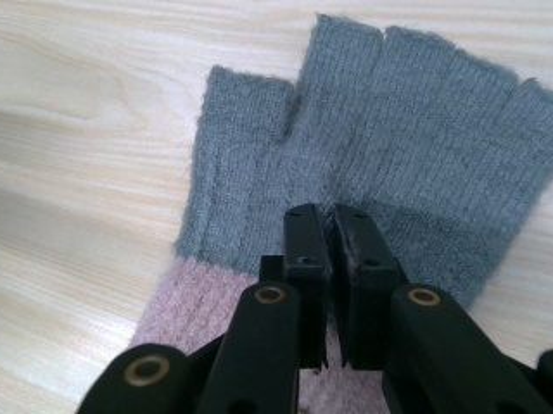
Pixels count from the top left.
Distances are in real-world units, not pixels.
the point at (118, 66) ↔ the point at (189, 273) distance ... 0.121 m
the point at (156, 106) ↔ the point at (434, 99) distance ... 0.130 m
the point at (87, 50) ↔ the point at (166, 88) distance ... 0.056 m
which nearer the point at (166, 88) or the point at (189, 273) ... the point at (189, 273)
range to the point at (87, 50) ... 0.199 m
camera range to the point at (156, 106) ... 0.181 m
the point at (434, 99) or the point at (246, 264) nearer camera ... the point at (434, 99)
